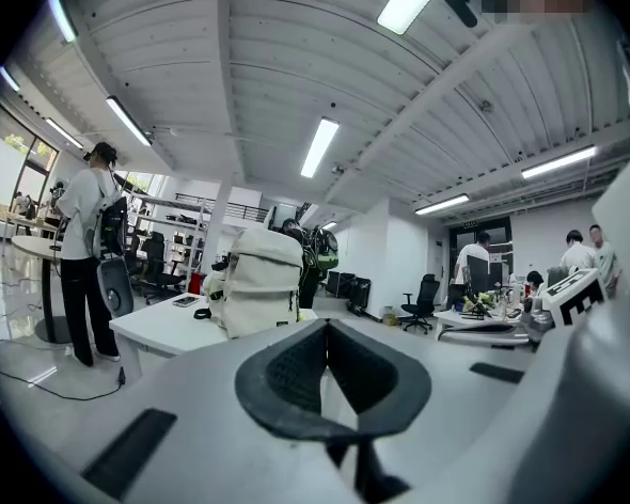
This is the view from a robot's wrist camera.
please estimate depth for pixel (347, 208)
415.2 cm
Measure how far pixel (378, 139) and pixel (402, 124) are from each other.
41.0 cm
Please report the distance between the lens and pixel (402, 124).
140.3 cm
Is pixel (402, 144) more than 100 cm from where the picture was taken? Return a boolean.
true
